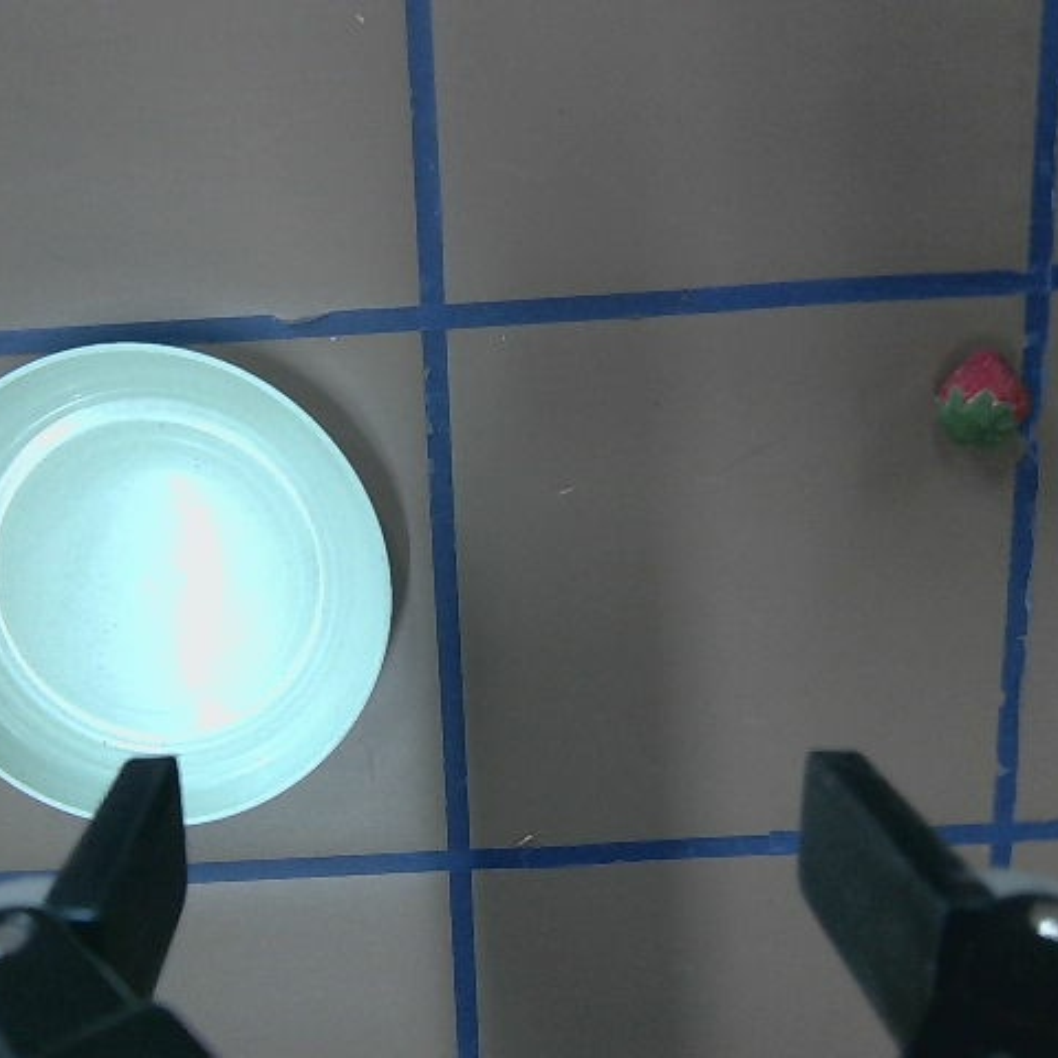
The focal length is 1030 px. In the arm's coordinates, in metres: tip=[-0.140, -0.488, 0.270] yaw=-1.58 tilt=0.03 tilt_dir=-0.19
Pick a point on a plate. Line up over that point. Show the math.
Plate: pixel (142, 563)
Spot straight below the gripper: (456, 501)
Error right in the picture ≈ -0.131 m
Error up in the picture ≈ -0.022 m
Picture right, in the arm's axes = (cos(yaw), sin(yaw)) = (cos(-1.58), sin(-1.58)) = (-0.009, -1.000)
Picture up, in the arm's axes = (-sin(yaw), cos(yaw)) = (1.000, -0.009)
Move = error right × picture right + error up × picture up = -0.131 × (-0.009, -1.000) + (-0.022) × (1.000, -0.009) = (-0.021, 0.131) m
New position = tip + move = (-0.140, -0.488) + (-0.021, 0.131) = (-0.161, -0.357) m
Distance to move = √((-0.021)² + 0.131²) = 0.133 m
Lined up already (within 0.02 m)? 0.133 ≥ 0.02, so no
